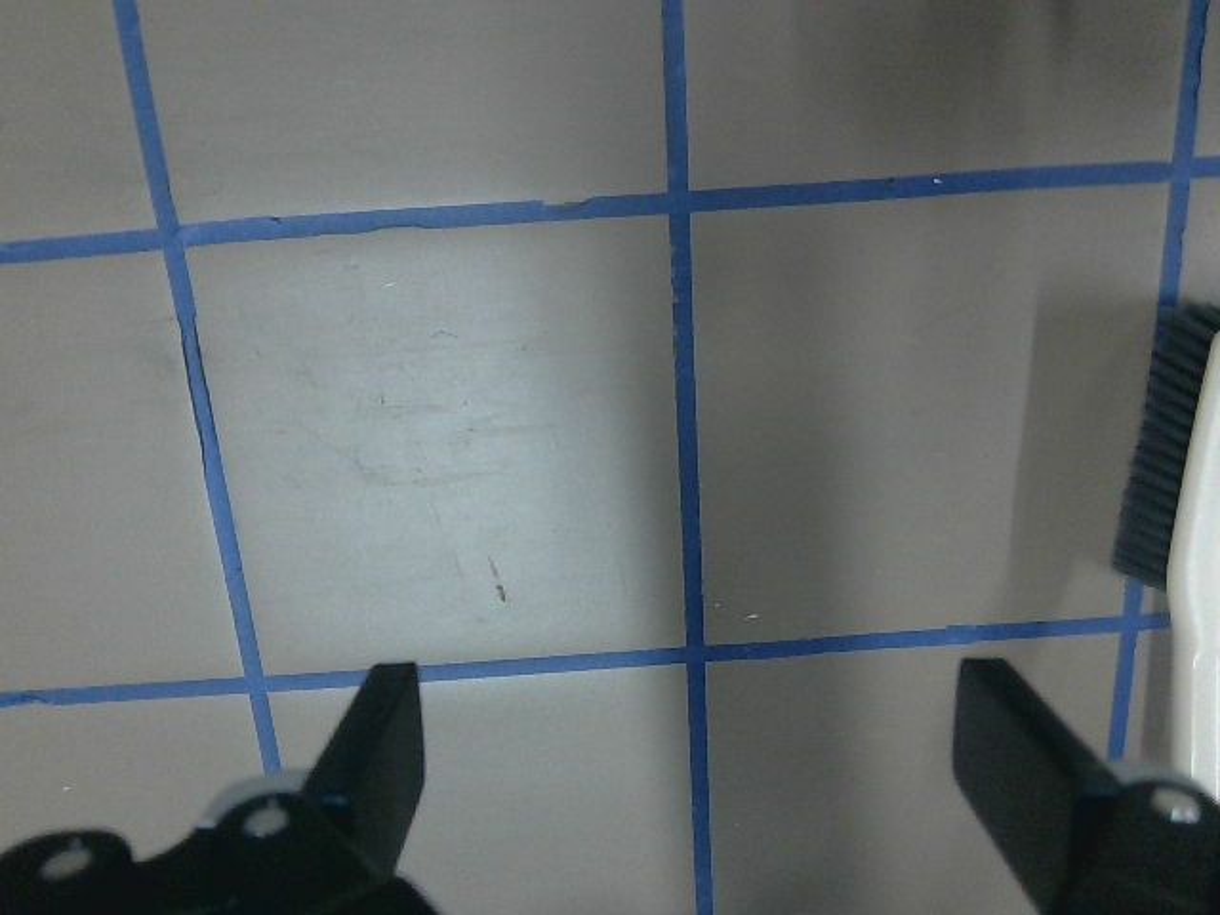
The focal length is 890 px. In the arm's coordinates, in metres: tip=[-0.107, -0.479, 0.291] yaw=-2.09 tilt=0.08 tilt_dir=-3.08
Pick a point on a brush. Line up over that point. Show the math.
Brush: pixel (1167, 548)
Spot straight below the gripper: (636, 376)
Gap right in the picture ≈ 0.281 m
Gap up in the picture ≈ -0.100 m
Picture right, in the arm's axes = (cos(yaw), sin(yaw)) = (cos(-2.09), sin(-2.09)) = (-0.496, -0.868)
Picture up, in the arm's axes = (-sin(yaw), cos(yaw)) = (0.868, -0.496)
Move = gap right × picture right + gap up × picture up = 0.281 × (-0.496, -0.868) + (-0.100) × (0.868, -0.496) = (-0.226, -0.194) m
New position = tip + move = (-0.107, -0.479) + (-0.226, -0.194) = (-0.333, -0.673) m
Length of the move = √((-0.226)² + (-0.194)²) = 0.298 m
Lined up before moving (within 0.02 m)? 0.298 ≥ 0.02, so no
